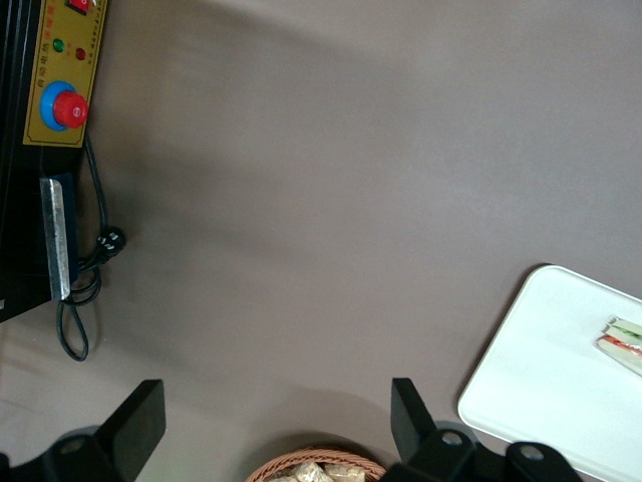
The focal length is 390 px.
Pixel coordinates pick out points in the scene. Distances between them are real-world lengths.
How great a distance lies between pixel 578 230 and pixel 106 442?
0.552 m

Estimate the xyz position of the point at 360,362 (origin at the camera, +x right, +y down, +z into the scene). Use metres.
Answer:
(0.052, 0.163, 0.547)

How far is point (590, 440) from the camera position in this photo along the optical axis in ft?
1.809

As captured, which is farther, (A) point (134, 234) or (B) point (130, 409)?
(A) point (134, 234)

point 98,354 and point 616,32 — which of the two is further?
point 98,354

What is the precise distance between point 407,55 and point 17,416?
2.553 feet

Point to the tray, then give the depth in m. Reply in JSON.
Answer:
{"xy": [551, 371], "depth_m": 0.532}

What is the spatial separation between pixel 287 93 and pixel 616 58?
1.283 ft

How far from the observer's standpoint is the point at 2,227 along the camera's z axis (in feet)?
1.145

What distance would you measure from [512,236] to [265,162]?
0.331 metres

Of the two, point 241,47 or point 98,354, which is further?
point 98,354

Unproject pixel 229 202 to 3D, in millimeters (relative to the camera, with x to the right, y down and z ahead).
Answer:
(-124, -58, 511)

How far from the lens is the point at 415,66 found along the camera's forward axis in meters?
0.466

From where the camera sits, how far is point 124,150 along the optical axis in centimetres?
50.4

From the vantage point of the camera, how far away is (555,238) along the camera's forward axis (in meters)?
0.497

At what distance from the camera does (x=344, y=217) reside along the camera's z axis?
507 mm

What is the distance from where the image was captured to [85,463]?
0.284 ft

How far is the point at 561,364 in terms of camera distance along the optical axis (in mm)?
529
